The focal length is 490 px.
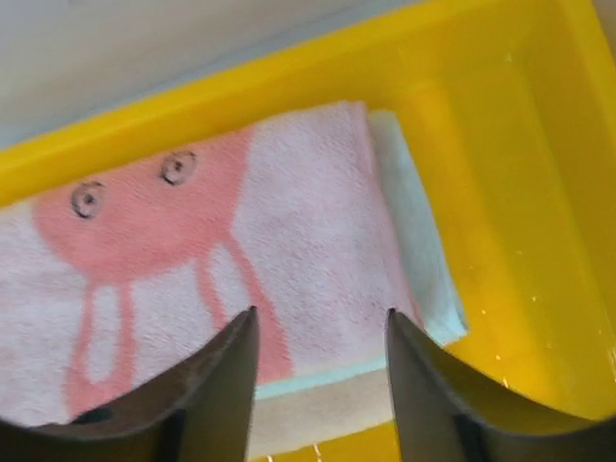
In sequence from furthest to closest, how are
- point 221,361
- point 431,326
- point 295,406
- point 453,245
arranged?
point 453,245 → point 295,406 → point 431,326 → point 221,361

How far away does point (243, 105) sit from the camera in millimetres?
248

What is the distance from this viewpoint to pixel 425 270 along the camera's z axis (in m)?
0.222

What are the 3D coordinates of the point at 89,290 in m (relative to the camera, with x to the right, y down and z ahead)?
(-0.110, 0.030, 0.247)

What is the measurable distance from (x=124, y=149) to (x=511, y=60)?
21.2cm

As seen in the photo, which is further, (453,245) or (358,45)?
(453,245)

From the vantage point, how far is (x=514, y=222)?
0.261 metres

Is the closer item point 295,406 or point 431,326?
point 431,326

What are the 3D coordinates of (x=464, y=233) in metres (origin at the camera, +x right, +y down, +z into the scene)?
(0.086, 0.001, 0.265)

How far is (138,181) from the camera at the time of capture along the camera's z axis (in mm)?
253

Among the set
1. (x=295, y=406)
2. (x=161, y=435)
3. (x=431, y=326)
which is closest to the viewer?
(x=161, y=435)

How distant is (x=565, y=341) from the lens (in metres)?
0.249

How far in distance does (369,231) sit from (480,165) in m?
0.087

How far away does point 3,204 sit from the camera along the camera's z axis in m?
0.275

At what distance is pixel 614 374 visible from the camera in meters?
0.241

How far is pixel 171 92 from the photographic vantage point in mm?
240

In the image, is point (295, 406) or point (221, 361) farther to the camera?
point (295, 406)

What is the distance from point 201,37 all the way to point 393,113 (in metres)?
0.125

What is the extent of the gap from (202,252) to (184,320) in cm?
3.4

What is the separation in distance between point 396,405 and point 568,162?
180 millimetres

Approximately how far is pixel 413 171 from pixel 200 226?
0.352 feet

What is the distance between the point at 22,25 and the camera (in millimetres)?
240

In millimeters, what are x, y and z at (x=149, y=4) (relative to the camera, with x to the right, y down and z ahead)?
(-80, -114, 252)
